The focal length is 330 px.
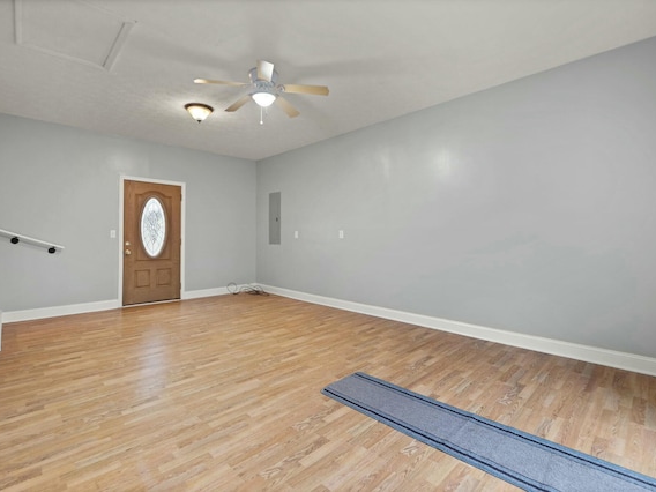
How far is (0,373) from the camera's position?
281cm

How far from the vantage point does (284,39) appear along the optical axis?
9.13 ft

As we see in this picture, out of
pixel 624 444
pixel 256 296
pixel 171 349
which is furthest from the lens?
pixel 256 296

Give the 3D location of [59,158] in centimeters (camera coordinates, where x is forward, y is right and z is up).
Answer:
(484, -402, 130)

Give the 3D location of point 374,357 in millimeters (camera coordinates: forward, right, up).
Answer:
(3347, 465, -1122)

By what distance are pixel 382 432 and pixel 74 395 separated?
2.29 meters

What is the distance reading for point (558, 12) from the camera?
2.55m

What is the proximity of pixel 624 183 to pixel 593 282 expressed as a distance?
36.9 inches

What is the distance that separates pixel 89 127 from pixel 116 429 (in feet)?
15.5

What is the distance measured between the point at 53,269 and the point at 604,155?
694 cm

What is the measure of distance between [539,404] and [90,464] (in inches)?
114

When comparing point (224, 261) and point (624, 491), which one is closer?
point (624, 491)

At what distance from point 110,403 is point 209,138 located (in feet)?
14.4

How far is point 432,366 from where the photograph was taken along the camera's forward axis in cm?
313

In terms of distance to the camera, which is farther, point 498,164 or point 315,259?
point 315,259

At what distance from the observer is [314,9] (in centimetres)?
244

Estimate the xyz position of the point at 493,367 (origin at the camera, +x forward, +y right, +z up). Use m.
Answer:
(3.10, 1.53, -1.13)

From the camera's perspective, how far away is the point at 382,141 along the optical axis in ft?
16.1

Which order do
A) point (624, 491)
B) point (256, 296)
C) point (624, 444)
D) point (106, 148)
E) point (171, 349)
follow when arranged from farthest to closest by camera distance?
1. point (256, 296)
2. point (106, 148)
3. point (171, 349)
4. point (624, 444)
5. point (624, 491)

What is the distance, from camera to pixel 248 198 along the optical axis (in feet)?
23.4

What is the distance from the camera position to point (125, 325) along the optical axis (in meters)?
4.39

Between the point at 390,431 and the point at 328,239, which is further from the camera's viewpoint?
the point at 328,239

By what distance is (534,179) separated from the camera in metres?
3.54
